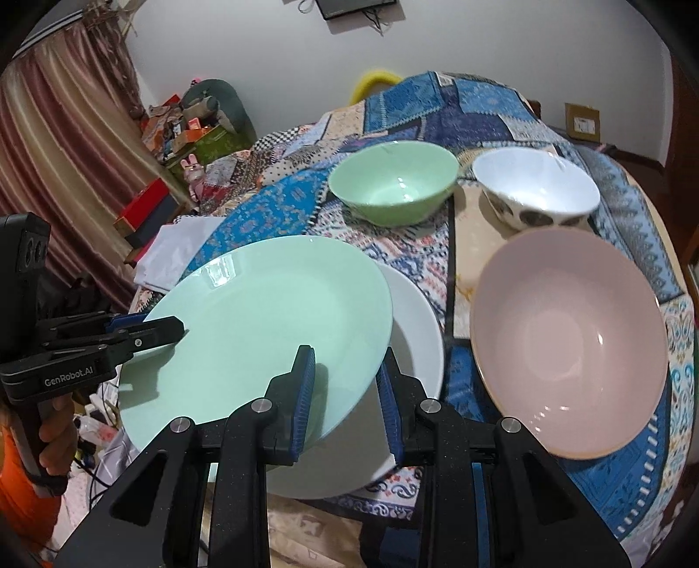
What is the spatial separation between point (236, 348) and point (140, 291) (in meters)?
0.91

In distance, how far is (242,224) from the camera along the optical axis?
41.3 cm

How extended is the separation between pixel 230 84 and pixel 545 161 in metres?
1.90

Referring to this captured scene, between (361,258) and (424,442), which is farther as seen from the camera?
(361,258)

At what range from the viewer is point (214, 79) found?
4.000 feet

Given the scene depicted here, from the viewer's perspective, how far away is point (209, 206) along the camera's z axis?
957 mm

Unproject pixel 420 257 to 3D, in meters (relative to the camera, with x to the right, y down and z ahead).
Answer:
(0.068, -0.029, 0.228)

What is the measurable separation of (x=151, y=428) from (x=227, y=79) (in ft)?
6.50

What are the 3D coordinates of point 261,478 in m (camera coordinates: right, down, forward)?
(-0.020, 0.047, 0.054)

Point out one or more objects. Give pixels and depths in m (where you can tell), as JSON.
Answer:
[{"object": "green bowl", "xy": [393, 184], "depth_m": 0.323}, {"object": "pink bowl", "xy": [568, 345], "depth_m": 0.144}, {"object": "white patterned bowl", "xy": [538, 197], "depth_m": 0.237}, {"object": "white plate", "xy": [415, 332], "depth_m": 0.173}, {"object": "striped curtain", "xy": [66, 153]}]

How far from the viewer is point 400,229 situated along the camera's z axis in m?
0.27

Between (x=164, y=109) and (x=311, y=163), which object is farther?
(x=164, y=109)

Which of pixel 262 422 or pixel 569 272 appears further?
pixel 569 272

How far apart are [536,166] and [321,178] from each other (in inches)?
12.28

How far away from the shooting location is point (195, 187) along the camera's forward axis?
39.01 inches

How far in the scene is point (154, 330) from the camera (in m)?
0.15

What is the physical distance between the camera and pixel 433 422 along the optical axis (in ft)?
0.23

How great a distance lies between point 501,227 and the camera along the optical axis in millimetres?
227
